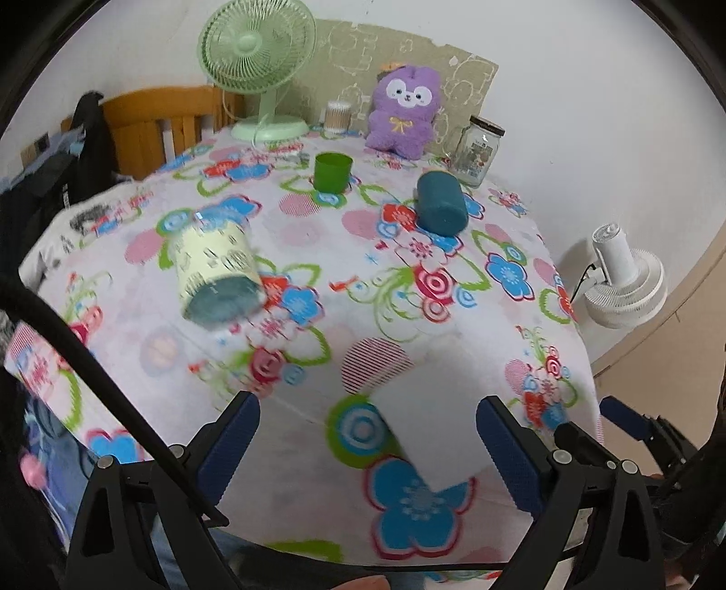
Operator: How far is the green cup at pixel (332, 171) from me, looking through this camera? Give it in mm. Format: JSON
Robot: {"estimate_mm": 329}
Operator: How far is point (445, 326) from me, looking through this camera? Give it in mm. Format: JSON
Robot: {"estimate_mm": 256}
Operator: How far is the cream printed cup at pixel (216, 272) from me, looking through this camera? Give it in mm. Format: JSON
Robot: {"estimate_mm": 164}
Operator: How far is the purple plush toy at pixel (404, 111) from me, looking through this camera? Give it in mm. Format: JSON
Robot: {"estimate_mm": 431}
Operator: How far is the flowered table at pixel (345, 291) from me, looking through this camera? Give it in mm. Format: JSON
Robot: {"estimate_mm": 257}
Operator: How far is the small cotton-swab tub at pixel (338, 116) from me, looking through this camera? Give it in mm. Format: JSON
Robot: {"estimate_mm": 497}
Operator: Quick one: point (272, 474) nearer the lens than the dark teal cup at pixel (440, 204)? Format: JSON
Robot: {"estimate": true}
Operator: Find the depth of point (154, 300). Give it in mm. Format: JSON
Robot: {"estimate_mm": 205}
